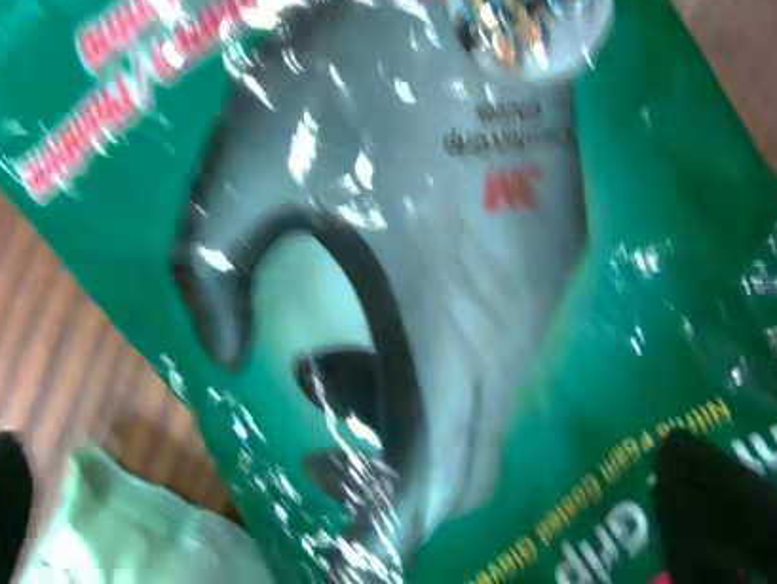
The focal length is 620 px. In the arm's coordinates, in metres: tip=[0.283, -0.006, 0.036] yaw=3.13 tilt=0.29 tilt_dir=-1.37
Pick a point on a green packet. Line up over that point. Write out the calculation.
Green packet: pixel (361, 242)
Spot straight below the gripper: (348, 391)
Gap right in the picture ≈ 0.002 m
Gap up in the picture ≈ 0.029 m
Picture right, in the arm's axes = (cos(yaw), sin(yaw)) = (cos(3.13), sin(3.13)) = (-1.000, 0.012)
Picture up, in the arm's axes = (-sin(yaw), cos(yaw)) = (-0.012, -1.000)
Move = gap right × picture right + gap up × picture up = 0.002 × (-1.000, 0.012) + 0.029 × (-0.012, -1.000) = (-0.002, -0.029) m
New position = tip + move = (0.283, -0.006) + (-0.002, -0.029) = (0.281, -0.035) m
Distance to move = √((-0.002)² + (-0.029)²) = 0.029 m
Lined up to begin with (within 0.02 m)? 0.029 ≥ 0.02, so no
